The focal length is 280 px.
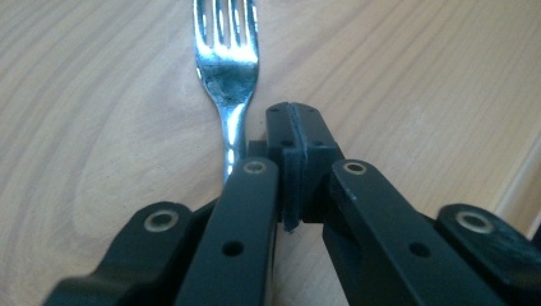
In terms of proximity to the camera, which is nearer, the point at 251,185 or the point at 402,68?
the point at 251,185

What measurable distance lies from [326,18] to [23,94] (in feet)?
0.38

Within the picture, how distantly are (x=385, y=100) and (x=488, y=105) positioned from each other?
5.4cm

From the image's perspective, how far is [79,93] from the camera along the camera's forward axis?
97mm

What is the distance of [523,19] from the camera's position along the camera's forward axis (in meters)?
0.14

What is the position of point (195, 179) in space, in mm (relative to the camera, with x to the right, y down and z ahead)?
(-28, 10, 103)

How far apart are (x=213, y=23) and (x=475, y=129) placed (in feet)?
0.41

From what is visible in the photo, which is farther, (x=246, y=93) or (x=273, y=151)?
(x=246, y=93)

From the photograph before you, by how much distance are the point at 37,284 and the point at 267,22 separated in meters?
0.12

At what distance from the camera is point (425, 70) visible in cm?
12.4

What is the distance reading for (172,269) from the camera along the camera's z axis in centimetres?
5.3

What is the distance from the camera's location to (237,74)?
106 millimetres

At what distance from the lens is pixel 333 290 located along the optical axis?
0.363 feet

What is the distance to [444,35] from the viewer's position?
0.13 meters

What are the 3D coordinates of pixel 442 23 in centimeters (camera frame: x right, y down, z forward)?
(7.9, -6.0, 12.7)

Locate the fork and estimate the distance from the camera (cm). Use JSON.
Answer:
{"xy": [229, 60], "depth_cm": 10.6}

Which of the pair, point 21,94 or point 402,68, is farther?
point 402,68

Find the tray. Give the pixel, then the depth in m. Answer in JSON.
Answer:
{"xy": [396, 70], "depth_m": 0.121}

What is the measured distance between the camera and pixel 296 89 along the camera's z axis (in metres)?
0.11
